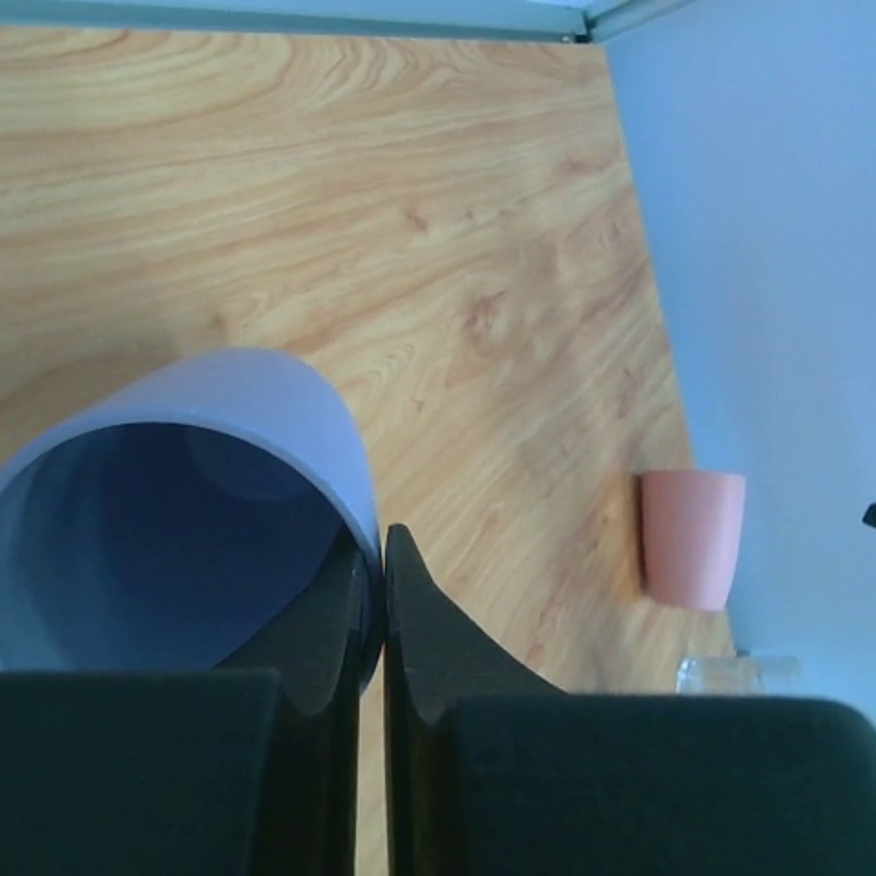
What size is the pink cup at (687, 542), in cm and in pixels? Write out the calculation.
Actual size ≈ 10.7 cm
Edges: (681, 606), (694, 469)
Size in pixels = √((694 - 681)² + (606 - 469)²) = 138 px
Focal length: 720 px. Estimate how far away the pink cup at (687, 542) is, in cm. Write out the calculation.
Distance from the camera = focal length · actual size / size in pixels = 720 · 10.7 / 138 = 55.8 cm
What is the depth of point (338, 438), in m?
0.156
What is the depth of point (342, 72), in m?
0.317
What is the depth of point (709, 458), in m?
0.795
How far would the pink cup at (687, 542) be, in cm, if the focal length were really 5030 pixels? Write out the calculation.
Distance from the camera = focal length · actual size / size in pixels = 5030 · 10.7 / 138 = 390.0 cm
